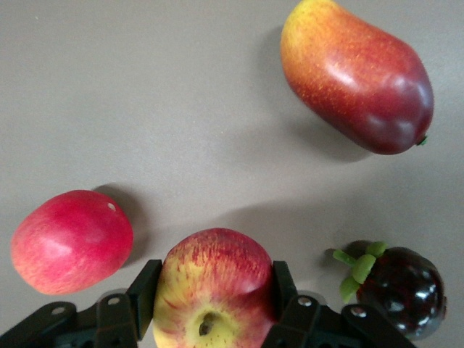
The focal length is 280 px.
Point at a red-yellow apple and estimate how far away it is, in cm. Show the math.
Location: (213, 286)
Opposite edges: (157, 288), (272, 288)
Apparent span = 272 − 157 = 115 px
Real span ≈ 5.7 cm
Depth = focal length × real span / apparent span = 280 × 5.7 / 115 = 13.9 cm
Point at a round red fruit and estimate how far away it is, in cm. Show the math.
Location: (70, 241)
Opposite edges: (42, 204), (99, 281)
Apparent span = √((99 − 42)² + (281 − 204)²) = 96 px
Real span ≈ 6.8 cm
Depth = focal length × real span / apparent span = 280 × 6.8 / 96 = 19.8 cm
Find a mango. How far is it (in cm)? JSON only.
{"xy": [354, 72], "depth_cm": 16.8}
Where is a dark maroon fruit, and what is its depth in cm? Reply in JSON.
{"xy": [402, 291], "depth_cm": 18.3}
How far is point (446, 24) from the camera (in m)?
0.210
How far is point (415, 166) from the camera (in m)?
0.222
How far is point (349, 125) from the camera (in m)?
0.184
